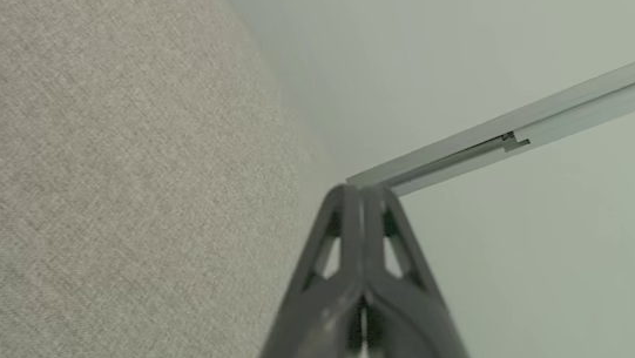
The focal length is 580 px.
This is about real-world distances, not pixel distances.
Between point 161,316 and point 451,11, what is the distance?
56.4cm

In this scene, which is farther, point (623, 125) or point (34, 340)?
point (623, 125)

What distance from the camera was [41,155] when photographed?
208mm

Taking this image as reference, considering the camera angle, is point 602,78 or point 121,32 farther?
point 602,78

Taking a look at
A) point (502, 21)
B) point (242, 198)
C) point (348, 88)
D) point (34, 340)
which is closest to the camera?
point (34, 340)

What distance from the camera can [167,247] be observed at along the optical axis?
0.245 metres

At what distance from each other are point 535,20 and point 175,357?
605 millimetres

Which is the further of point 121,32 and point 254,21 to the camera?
point 254,21

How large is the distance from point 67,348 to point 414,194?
26.99 inches

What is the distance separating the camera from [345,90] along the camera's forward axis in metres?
0.758

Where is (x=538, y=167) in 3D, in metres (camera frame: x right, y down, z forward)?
(0.312, -0.016, 0.785)

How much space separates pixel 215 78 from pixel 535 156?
570 mm

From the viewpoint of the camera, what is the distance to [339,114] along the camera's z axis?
777 millimetres

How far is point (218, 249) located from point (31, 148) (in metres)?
0.096

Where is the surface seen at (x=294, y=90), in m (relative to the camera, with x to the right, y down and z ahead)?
(-0.029, -0.117, 0.768)

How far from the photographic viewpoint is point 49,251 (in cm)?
19.6

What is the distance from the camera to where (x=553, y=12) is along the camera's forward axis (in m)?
0.662

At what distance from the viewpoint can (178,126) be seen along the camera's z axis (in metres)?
0.285

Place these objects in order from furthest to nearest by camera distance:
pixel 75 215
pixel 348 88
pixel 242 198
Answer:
1. pixel 348 88
2. pixel 242 198
3. pixel 75 215

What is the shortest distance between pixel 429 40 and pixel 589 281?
47.4cm

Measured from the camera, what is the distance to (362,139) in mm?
796

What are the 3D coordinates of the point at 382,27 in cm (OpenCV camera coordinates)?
(8.1, -18.8, 70.3)

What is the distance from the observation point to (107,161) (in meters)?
0.234
